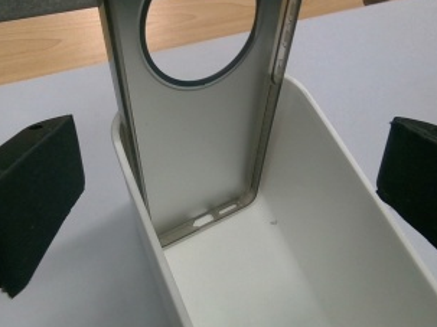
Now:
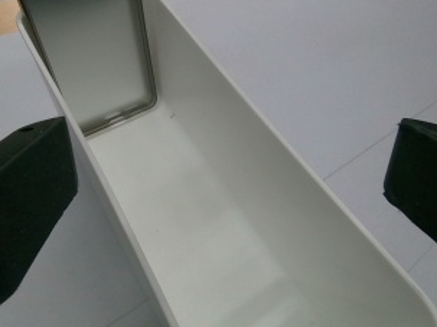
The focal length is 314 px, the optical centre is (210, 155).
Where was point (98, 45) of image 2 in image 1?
[203, 142]
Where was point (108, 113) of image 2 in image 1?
[193, 208]
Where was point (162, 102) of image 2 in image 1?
[261, 198]
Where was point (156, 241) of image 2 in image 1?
out of view
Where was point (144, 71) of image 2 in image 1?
[248, 162]
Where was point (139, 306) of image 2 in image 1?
out of view
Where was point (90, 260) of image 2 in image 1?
out of view
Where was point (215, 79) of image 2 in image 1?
[388, 248]
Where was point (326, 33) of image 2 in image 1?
out of view
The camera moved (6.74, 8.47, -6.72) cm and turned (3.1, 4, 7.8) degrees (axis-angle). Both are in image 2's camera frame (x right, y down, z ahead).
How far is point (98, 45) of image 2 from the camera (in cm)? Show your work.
Same point in image 1: (203, 142)
Lens distortion: small
Without the rotation = (203, 142) rotated by (-3.1, -4, -7.8) degrees = (181, 162)
Disparity in y = 162 - 45 = 117 px
Pixels from centre = 162 - 155 = 7 px
Depth = (focal length · move down - pixels from centre · move ahead) / disparity = (314 · 8.47 - 7 · (-6.72)) / 117 = (2659.58 - (-47.04)) / 117 = 2706.62 / 117 = 23.1 cm
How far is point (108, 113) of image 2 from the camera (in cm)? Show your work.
Same point in image 1: (193, 208)
Lens distortion: small
Without the rotation = (193, 208) rotated by (-3.1, -4, -7.8) degrees = (179, 229)
Disparity in y = 229 - 113 = 116 px
Pixels from centre = 229 - 155 = 74 px
Depth = (focal length · move down - pixels from centre · move ahead) / disparity = (314 · 8.47 - 74 · (-6.72)) / 116 = (2659.58 - (-497.28)) / 116 = 3156.86 / 116 = 27.2 cm
